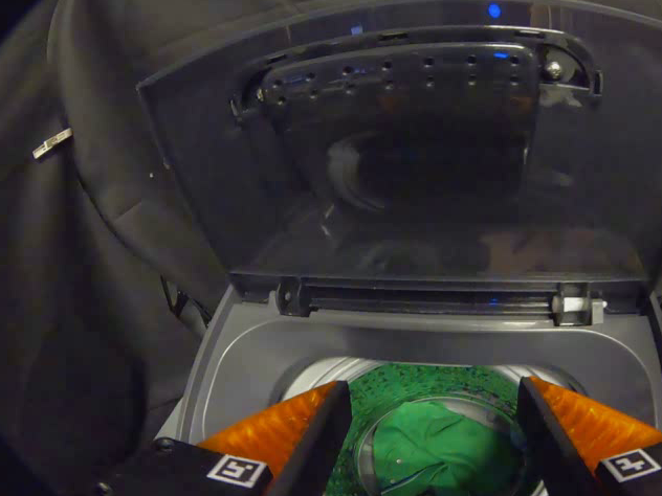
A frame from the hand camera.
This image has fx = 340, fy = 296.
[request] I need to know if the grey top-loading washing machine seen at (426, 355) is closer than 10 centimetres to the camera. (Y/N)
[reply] N.
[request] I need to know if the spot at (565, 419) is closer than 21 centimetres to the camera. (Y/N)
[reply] Y.
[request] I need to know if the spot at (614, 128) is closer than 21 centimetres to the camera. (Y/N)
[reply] Y.
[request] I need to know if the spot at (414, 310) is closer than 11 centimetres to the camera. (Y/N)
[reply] N.
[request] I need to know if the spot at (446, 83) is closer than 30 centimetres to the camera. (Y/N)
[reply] Y.
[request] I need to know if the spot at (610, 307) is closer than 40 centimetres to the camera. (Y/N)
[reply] Y.
